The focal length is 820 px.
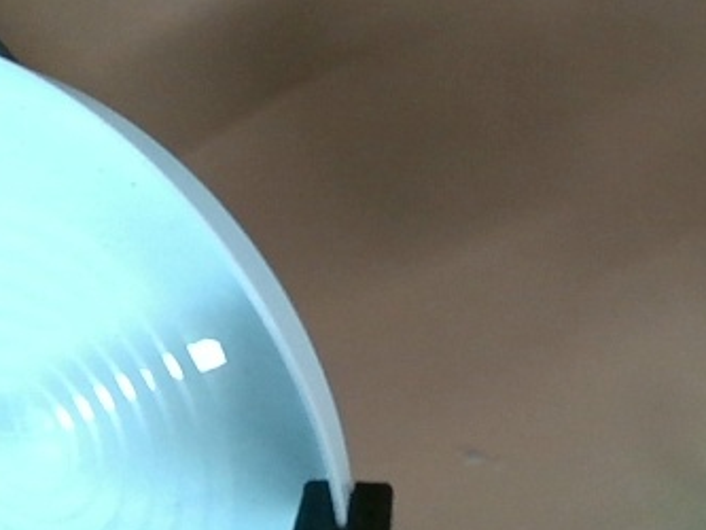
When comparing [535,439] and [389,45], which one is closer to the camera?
[389,45]

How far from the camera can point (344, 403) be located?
64.6 centimetres

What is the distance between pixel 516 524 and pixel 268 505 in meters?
0.573

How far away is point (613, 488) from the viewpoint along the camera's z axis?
670mm

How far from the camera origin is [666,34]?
18.55 inches

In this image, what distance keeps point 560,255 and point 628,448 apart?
0.192 metres

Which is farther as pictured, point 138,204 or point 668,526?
point 668,526

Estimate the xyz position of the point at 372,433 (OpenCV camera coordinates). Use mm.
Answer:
(16, 134, 661)

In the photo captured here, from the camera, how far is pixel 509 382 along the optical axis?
2.038ft

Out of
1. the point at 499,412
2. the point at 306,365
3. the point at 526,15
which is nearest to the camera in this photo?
the point at 306,365

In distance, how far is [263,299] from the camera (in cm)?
14.3

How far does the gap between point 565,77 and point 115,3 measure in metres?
0.276

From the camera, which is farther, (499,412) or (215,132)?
(499,412)

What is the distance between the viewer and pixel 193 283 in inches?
6.54

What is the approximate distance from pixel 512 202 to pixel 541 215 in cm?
2.2

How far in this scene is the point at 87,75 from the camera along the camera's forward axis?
52.3 cm

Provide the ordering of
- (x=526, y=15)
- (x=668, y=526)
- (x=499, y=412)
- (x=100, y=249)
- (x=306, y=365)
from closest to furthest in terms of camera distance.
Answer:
(x=306, y=365) → (x=100, y=249) → (x=526, y=15) → (x=499, y=412) → (x=668, y=526)

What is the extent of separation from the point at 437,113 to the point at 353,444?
0.953 ft

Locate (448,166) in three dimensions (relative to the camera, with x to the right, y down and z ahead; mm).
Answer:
(63, -64, 531)

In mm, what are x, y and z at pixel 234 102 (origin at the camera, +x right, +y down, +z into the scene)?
(-75, -103, 523)

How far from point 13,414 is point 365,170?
1.185 ft

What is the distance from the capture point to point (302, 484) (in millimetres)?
171

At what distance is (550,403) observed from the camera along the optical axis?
0.628 m
